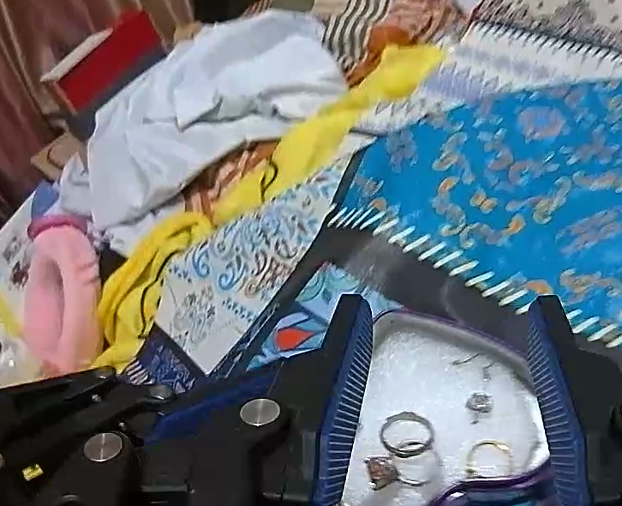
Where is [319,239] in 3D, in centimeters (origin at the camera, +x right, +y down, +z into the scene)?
(0.5, -0.8, 33.6)

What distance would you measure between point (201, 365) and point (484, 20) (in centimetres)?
46.7

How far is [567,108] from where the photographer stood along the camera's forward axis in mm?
323

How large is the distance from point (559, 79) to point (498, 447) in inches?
15.70

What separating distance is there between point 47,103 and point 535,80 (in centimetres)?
157.7

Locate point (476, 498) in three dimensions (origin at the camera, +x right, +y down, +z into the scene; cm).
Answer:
(6.2, 10.4, 19.7)

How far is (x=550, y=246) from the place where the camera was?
0.27 m

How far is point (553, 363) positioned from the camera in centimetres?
9.3

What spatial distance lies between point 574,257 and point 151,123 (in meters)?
0.67

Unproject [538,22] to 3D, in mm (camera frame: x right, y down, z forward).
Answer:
(234, -243, 484)

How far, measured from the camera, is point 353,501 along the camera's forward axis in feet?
0.64

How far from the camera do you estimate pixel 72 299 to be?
2.023ft

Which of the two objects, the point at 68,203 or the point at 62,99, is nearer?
the point at 68,203

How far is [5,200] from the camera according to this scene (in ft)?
5.05

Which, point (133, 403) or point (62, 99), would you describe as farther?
point (62, 99)

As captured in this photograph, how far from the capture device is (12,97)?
144.3cm

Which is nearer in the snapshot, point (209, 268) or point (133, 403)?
point (133, 403)

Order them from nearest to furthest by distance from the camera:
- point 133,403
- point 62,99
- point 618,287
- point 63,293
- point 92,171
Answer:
point 133,403 → point 618,287 → point 63,293 → point 92,171 → point 62,99

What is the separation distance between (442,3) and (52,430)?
3.129ft

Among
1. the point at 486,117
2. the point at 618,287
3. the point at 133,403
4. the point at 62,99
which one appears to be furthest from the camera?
the point at 62,99

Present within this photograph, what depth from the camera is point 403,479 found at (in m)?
0.19

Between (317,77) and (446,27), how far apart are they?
0.30 meters

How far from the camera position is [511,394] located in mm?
208
